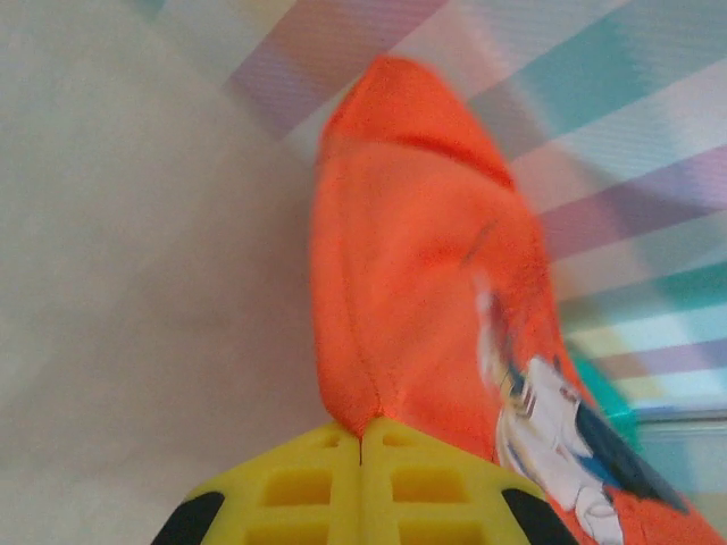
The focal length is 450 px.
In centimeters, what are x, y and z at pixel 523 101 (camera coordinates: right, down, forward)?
(16.2, -16.8, 43.2)

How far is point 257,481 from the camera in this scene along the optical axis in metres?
0.068

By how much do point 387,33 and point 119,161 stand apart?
26.9 cm

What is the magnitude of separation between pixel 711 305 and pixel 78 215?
74.2 centimetres

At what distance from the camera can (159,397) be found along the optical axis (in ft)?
1.171

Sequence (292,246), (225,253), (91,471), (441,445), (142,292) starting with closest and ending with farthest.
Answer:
(441,445) < (91,471) < (142,292) < (225,253) < (292,246)

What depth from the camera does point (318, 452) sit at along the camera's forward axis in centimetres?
7.4

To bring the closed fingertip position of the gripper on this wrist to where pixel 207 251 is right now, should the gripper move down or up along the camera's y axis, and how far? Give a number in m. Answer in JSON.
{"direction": "up", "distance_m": 0.057}

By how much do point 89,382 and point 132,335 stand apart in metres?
0.046

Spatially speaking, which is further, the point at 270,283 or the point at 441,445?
the point at 270,283

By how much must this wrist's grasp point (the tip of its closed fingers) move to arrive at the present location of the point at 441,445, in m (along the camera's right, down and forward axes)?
(0.014, -0.006, -0.016)

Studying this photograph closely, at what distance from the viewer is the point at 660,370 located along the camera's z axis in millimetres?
741

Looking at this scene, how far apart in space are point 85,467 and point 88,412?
0.037m

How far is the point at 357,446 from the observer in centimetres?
7.7

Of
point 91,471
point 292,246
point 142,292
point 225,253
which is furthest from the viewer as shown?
point 292,246

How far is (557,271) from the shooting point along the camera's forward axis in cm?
61.0

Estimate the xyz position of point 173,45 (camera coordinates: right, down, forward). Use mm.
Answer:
(-192, -238, 461)

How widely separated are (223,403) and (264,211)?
20.5 cm

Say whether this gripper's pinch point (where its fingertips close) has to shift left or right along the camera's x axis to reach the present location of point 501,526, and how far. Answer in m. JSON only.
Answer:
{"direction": "right", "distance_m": 0.018}

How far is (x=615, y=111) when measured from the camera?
41.8 cm

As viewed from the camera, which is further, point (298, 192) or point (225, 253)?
point (298, 192)

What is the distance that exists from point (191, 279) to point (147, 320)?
5.5cm

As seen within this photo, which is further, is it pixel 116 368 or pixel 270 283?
pixel 270 283

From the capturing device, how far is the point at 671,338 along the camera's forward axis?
2.186 ft

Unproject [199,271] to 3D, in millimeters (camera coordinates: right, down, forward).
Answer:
(-146, -2, 411)

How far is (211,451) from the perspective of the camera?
0.374m

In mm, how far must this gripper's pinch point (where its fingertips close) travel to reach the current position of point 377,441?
16
